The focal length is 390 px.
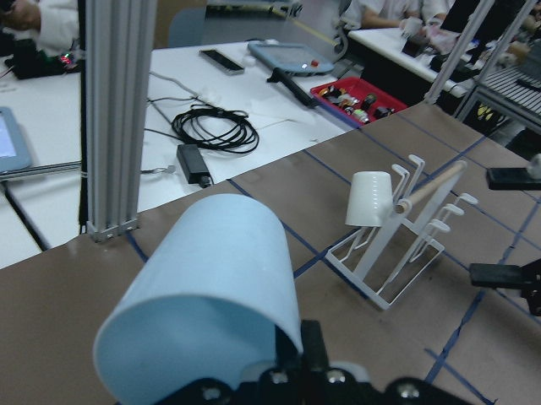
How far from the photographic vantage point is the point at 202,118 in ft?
3.390

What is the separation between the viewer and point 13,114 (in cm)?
79.0

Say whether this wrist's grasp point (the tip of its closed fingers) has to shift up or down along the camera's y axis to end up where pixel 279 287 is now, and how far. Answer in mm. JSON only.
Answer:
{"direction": "up", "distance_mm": 27}

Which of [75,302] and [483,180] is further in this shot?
[483,180]

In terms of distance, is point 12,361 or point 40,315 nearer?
point 12,361

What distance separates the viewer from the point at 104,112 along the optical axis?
1.418 feet

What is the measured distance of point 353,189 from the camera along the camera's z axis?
604mm

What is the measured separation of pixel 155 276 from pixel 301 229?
1.910 feet

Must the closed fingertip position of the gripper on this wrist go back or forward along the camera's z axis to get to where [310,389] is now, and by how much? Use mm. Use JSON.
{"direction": "back", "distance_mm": 36}

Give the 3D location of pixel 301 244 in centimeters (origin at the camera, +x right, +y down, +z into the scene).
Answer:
(5.0, 7.0, 68.1)

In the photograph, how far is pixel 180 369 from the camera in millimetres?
160

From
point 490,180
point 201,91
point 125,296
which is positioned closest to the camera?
point 125,296

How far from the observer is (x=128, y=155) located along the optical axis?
0.498 m

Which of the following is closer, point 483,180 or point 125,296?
point 125,296

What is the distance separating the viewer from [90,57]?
395mm

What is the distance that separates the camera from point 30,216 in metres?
0.655

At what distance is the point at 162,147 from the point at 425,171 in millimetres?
652

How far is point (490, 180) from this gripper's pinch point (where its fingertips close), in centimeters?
19.0

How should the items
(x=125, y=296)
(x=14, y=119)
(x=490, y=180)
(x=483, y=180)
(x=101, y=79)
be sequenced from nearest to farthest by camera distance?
1. (x=125, y=296)
2. (x=490, y=180)
3. (x=101, y=79)
4. (x=14, y=119)
5. (x=483, y=180)

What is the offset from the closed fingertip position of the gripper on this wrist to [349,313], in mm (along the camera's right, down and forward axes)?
(104, 109, 435)

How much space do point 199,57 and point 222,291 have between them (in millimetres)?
1324

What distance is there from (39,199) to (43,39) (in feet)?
2.379

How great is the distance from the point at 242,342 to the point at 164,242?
54 millimetres

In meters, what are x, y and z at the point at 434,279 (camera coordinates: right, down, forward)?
(0.290, 0.136, 0.705)

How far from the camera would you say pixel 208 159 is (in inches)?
36.08

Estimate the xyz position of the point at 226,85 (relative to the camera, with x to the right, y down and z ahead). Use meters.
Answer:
(-0.142, -0.370, 1.220)

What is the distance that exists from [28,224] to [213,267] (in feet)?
2.076
